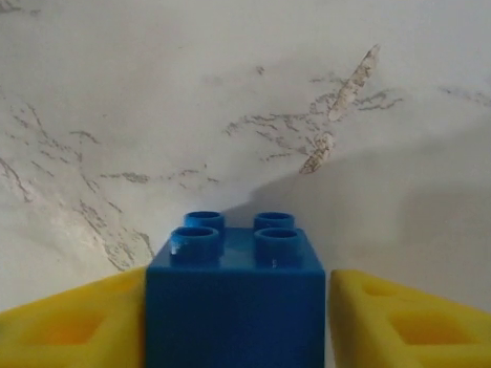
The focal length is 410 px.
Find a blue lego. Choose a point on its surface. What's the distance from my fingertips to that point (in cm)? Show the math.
Where the fingertips would meet: at (248, 289), depth: about 9.3 cm
Blue lego: at (236, 295), depth: about 7.1 cm
Forward = object depth - fingertip depth = 7.1 - 9.3 = -2.2 cm
Right of the fingertips: about -0.2 cm
Down from the fingertips: about -0.7 cm
Total distance = sqrt(forward^2 + right^2 + down^2) = sqrt((-2.2)^2 + (-0.2)^2 + (-0.7)^2) = 2.3 cm
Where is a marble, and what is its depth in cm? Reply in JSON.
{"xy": [137, 45], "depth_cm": 10.3}
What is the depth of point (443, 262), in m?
0.102
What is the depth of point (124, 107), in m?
0.103
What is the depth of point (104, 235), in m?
0.103
